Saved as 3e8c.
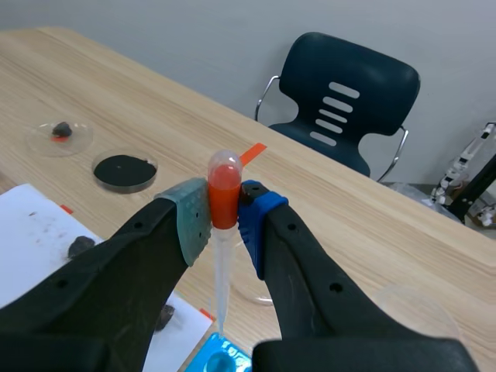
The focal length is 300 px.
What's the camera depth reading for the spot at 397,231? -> Approximately 474mm.
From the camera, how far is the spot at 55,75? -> Approximately 596mm.
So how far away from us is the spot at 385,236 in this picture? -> Approximately 461mm.
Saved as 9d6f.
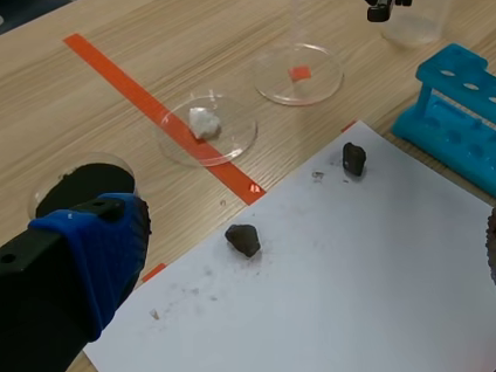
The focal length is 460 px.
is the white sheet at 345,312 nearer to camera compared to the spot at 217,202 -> Yes.
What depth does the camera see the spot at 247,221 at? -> Approximately 370mm.
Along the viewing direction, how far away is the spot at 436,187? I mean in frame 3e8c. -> Approximately 1810mm.
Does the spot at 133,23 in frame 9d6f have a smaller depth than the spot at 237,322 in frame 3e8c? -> No.
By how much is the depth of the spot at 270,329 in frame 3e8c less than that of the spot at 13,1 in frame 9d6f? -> 809mm.
